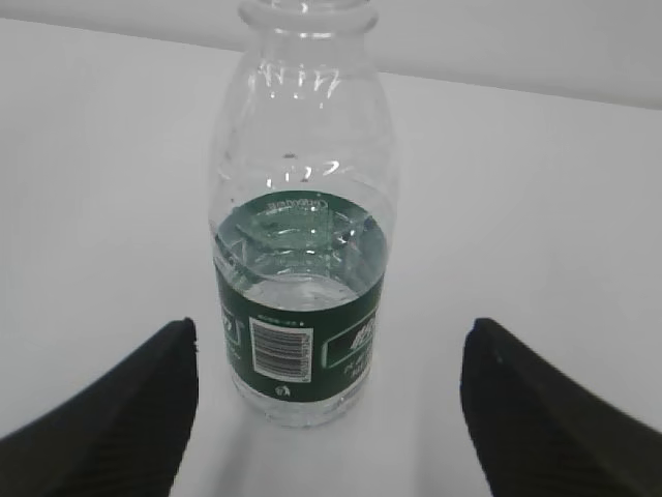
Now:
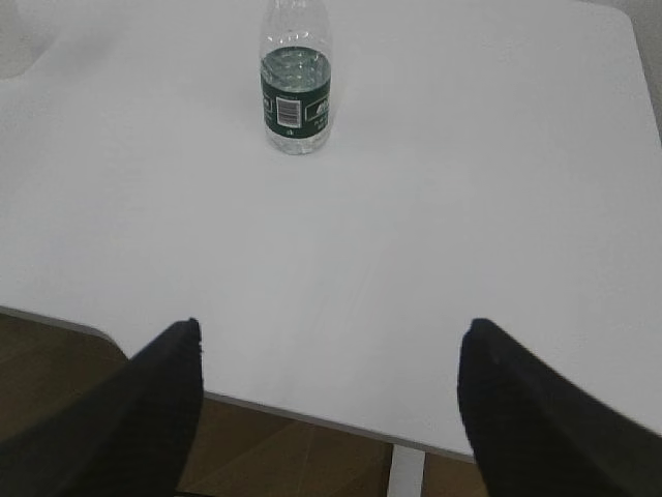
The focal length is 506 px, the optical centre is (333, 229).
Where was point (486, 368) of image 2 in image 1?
on the gripper
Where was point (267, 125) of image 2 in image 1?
[232, 367]
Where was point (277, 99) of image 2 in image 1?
[253, 323]
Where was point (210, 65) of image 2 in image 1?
[141, 224]
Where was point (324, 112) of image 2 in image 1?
[367, 341]
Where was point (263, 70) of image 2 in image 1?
[218, 257]
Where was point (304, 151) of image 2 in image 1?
[315, 422]
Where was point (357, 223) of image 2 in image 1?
out of view
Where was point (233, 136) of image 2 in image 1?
hidden
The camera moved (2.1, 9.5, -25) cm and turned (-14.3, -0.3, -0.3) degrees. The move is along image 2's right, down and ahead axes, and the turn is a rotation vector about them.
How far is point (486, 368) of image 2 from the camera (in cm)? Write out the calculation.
Match in image 1: it moves with the camera, so can't triangulate
Estimated depth ≈ 10.2 cm
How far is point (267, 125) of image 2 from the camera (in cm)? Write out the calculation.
Match in image 1: (232, 367)
Lens distortion: small
With the camera's turn undone = (232, 367) rotated by (14.3, 0.3, 0.3) degrees = (238, 237)
Disparity in y = 237 − 125 = 112 px
Pixels from centre = 237 − 229 = 8 px
Depth = (focal length × move down − pixels from centre × move ahead) / disparity = (506 × 9.5 − 8 × (-25)) / 112 = (4807 − (-200)) / 112 = 5007 / 112 = 44.7 cm
